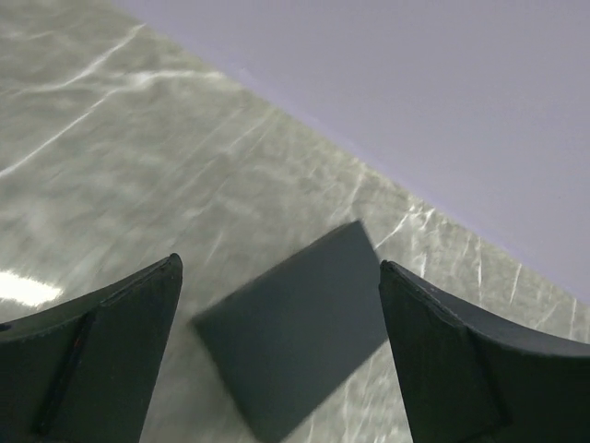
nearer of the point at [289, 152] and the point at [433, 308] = the point at [433, 308]
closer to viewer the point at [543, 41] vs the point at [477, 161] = the point at [543, 41]
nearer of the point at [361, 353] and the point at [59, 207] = the point at [59, 207]
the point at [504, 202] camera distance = 0.375m
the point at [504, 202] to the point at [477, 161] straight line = 0.080m
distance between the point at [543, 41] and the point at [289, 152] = 0.191m
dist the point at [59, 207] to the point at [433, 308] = 0.221m
